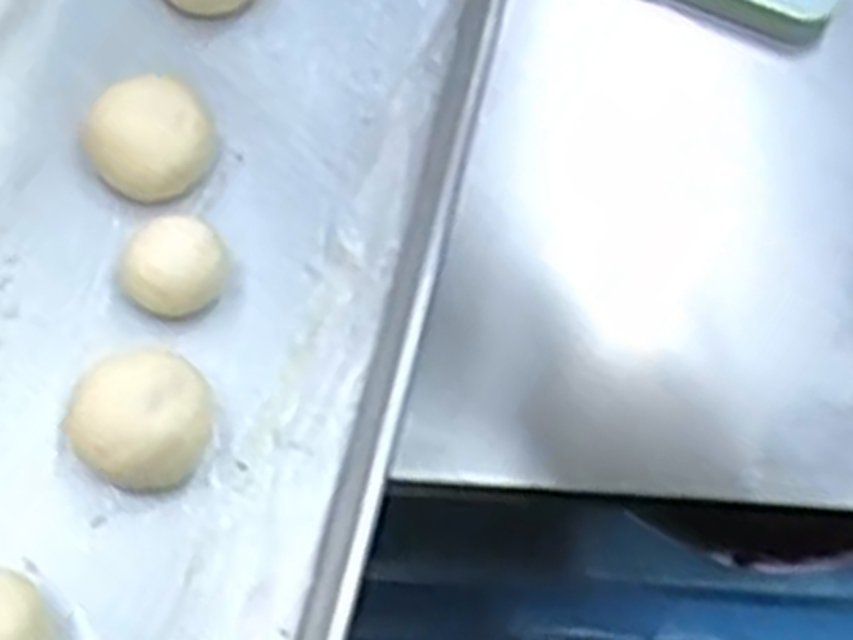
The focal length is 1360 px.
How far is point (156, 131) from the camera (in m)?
0.608
